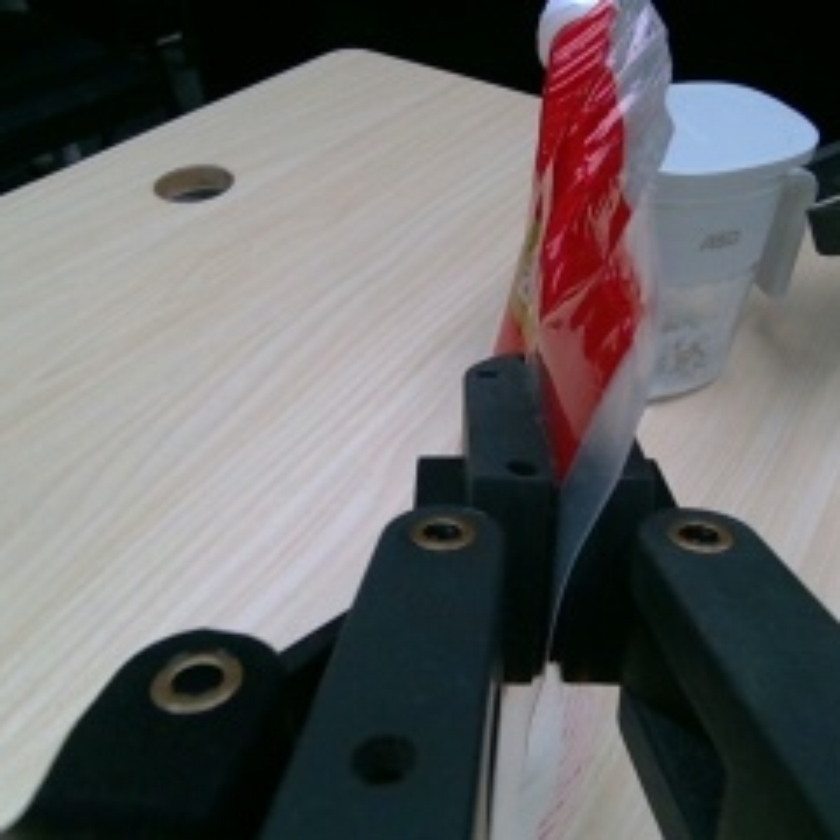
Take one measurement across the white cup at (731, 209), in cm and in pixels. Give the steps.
Real size ≈ 12.1 cm
Edges: (721, 370), (740, 87)
Apparent size = √((740 − 721)² + (370 − 87)²) = 284 px
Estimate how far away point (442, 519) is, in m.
0.078
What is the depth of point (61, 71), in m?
1.088
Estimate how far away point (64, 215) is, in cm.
45.0
